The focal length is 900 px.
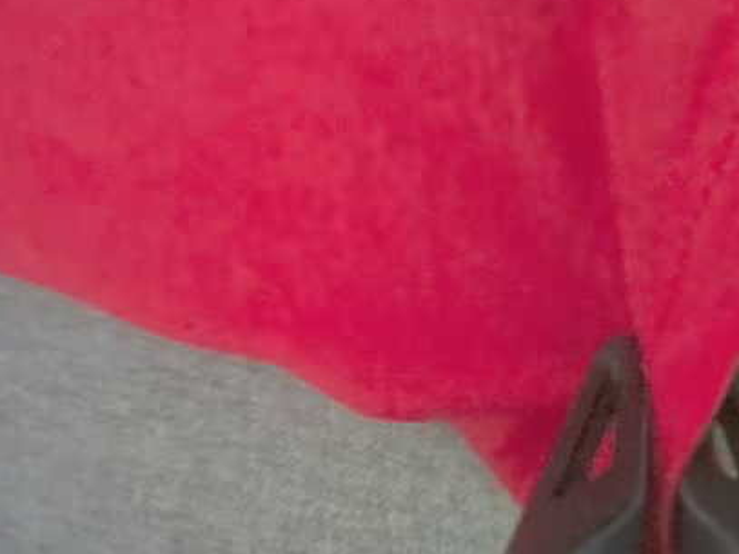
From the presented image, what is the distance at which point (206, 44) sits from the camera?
117 mm

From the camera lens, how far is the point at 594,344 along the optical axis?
102 mm

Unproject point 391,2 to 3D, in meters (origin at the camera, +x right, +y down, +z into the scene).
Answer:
(0.002, -0.031, 0.105)

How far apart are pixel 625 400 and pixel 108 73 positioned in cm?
7.6

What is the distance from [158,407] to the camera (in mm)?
138

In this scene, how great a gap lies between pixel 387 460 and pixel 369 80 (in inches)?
2.00

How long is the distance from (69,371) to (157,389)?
0.51 inches

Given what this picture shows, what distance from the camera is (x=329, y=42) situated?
0.110 m

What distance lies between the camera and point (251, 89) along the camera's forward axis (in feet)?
0.380

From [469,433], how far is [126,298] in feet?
0.160

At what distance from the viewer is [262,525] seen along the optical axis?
13.7 cm

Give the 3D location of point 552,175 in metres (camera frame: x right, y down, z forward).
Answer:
(0.020, -0.011, 0.101)

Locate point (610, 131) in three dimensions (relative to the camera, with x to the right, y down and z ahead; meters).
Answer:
(0.026, -0.016, 0.095)

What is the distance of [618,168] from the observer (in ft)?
0.313

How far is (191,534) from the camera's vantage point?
141mm

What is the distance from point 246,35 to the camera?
11.4 cm
